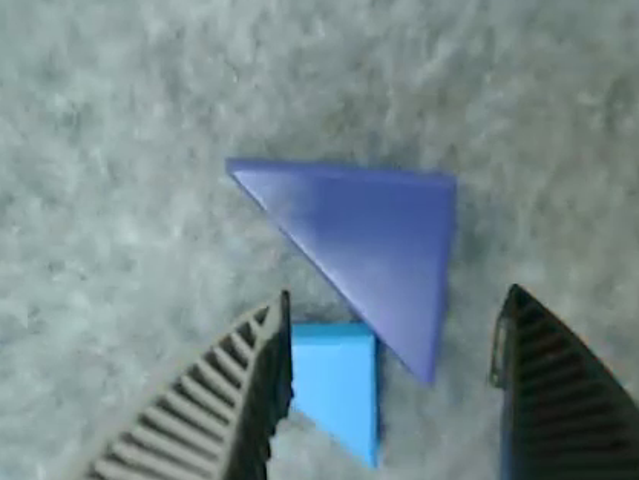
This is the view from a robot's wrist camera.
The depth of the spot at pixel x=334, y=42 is 5.1 inches.
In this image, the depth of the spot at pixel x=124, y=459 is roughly 3.4 inches.
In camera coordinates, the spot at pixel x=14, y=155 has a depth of 5.5 inches.
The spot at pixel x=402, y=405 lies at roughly 5.8 inches from the camera.
